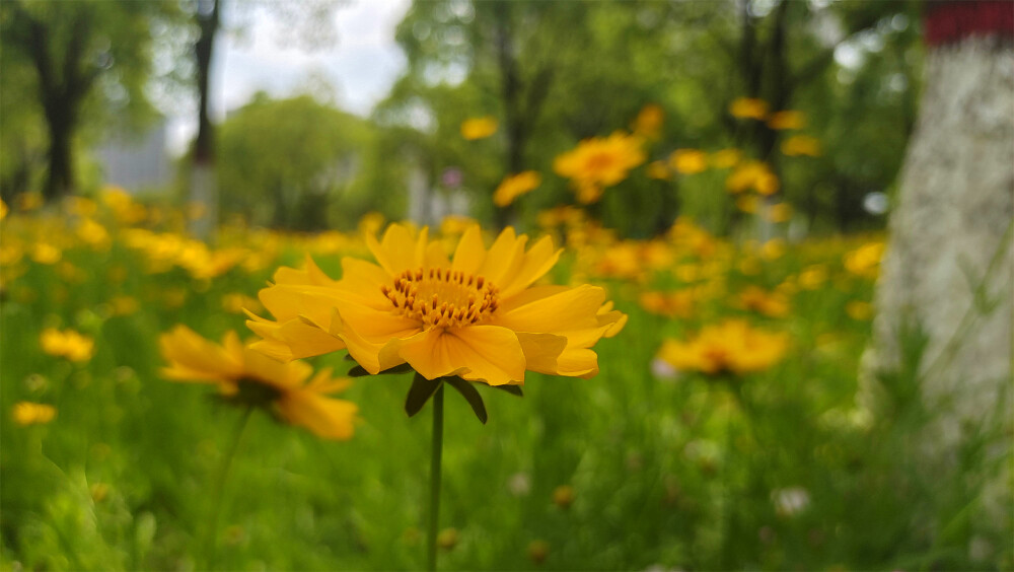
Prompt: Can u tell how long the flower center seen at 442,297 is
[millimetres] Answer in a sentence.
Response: Based on the photo, the length of the flower center seen at 442,297 is estimated at 18 mm.

